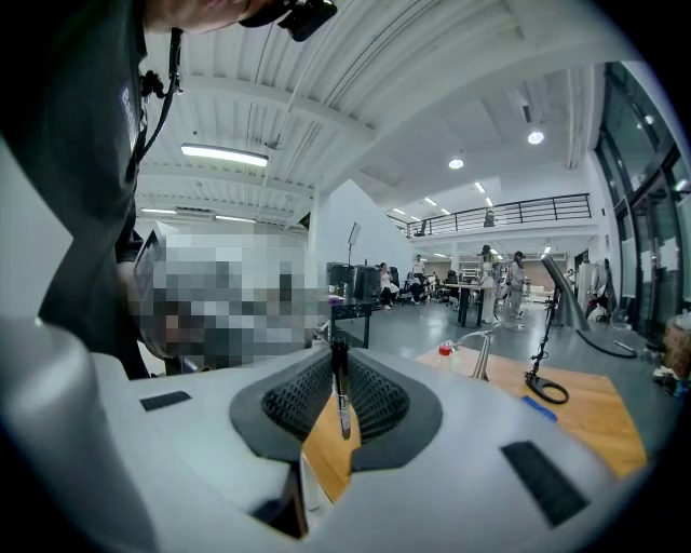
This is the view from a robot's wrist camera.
From where the picture was taken, pixel (322,135) is about 1.64 metres away.
The z-distance from the camera to pixel (252,179) is 2.51 metres.
The range from the camera to pixel (240,212) is 3.81 metres.
The distance from the camera to pixel (388,133) is 1.34 metres.
The range offset of pixel (278,204) beyond pixel (289,403) is 3.63 metres.
The estimated distance from pixel (240,212) to pixel (278,204) is 1.18 metres.
